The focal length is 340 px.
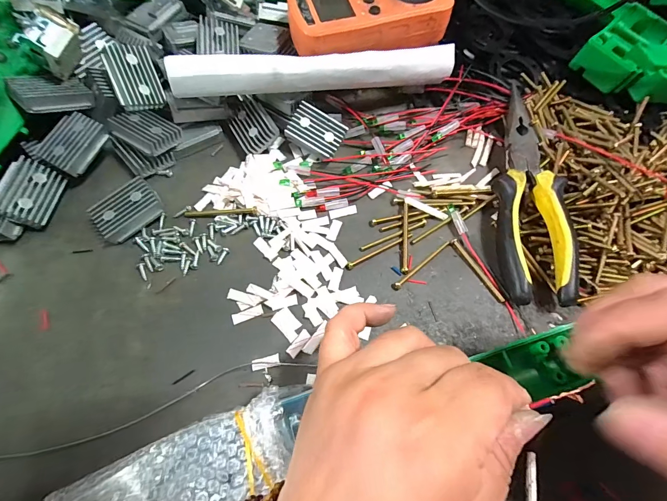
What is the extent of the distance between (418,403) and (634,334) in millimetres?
86

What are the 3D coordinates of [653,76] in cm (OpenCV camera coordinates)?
(26.8, -14.6, 28.4)

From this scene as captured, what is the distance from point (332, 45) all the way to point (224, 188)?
5.46 inches

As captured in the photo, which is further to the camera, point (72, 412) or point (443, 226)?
point (443, 226)

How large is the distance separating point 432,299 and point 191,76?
0.761ft

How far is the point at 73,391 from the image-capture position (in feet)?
0.689

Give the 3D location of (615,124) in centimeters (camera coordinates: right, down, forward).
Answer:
(23.9, -10.6, 28.7)

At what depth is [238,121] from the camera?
0.290m

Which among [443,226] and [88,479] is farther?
[443,226]

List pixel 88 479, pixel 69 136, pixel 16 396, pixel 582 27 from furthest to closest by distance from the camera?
1. pixel 582 27
2. pixel 69 136
3. pixel 16 396
4. pixel 88 479

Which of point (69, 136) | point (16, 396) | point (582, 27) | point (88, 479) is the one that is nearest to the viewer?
point (88, 479)

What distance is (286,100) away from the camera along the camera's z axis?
0.279 m

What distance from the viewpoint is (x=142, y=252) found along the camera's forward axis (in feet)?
0.820

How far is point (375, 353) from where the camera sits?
151mm

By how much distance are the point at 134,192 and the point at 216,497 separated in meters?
0.206

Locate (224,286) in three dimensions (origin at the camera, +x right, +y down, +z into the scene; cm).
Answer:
(-7.8, 2.6, 24.2)

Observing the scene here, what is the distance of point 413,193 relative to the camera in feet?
0.892

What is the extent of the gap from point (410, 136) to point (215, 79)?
0.522 feet

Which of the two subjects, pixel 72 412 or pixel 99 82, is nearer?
pixel 72 412

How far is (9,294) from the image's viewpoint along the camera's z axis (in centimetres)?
23.5

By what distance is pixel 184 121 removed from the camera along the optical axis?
27.8 cm

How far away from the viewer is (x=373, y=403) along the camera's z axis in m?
0.120

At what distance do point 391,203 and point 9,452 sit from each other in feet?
0.954
